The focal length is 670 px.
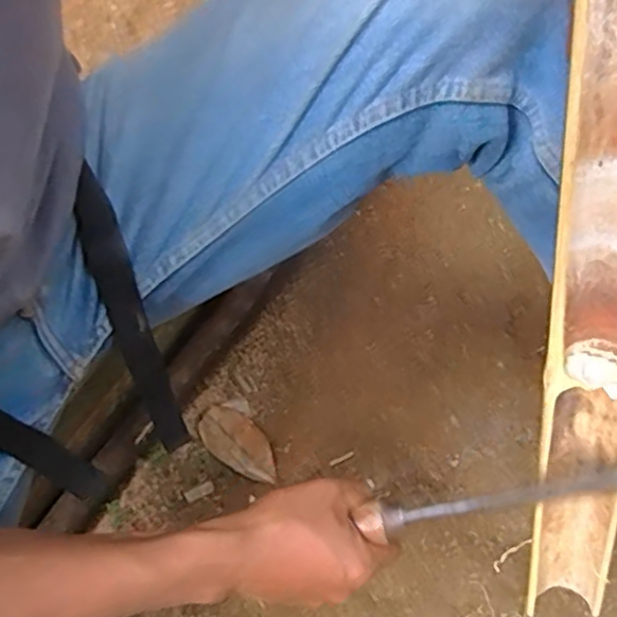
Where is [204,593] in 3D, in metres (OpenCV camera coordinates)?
(-0.060, 0.167, 0.382)

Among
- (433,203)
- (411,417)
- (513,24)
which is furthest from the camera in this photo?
(433,203)

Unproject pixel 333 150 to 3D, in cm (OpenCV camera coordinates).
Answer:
(1.7, -9.3, 41.2)

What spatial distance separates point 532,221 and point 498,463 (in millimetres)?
259

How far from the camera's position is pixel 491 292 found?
731 mm

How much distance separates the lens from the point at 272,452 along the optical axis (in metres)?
0.660

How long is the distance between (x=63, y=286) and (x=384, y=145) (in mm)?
213

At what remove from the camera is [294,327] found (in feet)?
2.446

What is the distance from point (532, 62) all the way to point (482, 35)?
0.140ft

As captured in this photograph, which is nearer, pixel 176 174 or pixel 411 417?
pixel 176 174

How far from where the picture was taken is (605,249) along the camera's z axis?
0.363 metres

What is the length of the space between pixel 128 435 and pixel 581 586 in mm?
431

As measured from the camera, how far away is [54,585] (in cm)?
33.2

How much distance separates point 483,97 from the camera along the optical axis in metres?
0.393

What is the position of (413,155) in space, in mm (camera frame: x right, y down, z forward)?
(69, -96, 432)

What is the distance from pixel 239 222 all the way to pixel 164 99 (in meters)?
0.083

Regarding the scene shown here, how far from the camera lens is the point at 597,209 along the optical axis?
1.158 ft

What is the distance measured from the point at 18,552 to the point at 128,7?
74.7 centimetres

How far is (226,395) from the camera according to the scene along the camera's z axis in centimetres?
70.3

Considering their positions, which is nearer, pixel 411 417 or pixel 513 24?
pixel 513 24

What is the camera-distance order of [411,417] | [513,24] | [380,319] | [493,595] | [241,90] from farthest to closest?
[380,319] > [411,417] > [493,595] > [241,90] > [513,24]

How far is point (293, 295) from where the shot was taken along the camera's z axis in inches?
30.36

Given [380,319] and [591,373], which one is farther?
[380,319]
